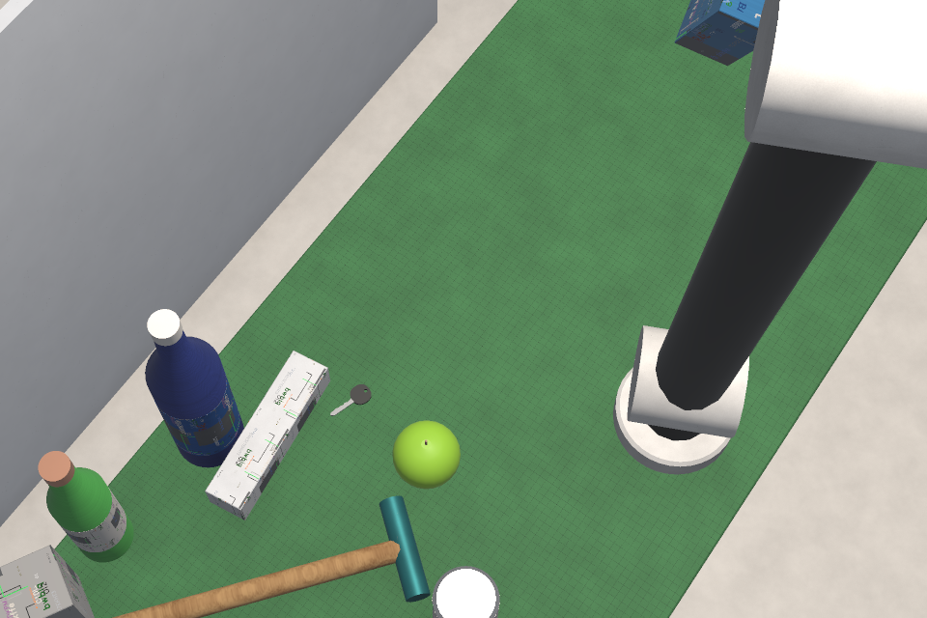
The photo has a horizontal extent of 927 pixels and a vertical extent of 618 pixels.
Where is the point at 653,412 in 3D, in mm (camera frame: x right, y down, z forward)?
(195, 107, 1512)

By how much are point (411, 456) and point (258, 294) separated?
88.1 centimetres

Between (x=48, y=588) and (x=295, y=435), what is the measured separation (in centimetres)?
32.2

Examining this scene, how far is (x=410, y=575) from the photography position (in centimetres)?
153.9

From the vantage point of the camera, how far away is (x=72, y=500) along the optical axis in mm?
1416

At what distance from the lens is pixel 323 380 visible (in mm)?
1628

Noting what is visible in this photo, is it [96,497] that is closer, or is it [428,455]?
[96,497]

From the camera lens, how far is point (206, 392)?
56.91 inches

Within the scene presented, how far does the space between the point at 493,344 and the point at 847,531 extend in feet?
2.698

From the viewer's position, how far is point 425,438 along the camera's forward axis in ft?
5.117

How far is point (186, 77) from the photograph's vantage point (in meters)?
1.936

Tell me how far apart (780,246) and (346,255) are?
781 millimetres

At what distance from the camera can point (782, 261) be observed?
1062 mm

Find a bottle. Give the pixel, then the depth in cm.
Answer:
[85,508], 143.1 cm

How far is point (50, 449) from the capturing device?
2.207 meters

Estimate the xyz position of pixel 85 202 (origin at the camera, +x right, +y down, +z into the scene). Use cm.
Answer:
(-48.6, -13.7, 188.9)

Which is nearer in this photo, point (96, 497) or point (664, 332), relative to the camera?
point (96, 497)

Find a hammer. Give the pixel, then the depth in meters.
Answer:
(314, 573), 1.540 meters

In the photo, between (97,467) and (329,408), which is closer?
(329,408)
